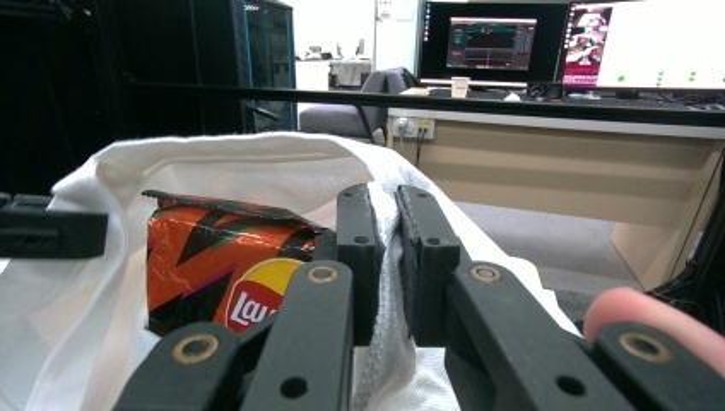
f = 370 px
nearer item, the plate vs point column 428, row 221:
Plate not visible
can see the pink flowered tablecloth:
No
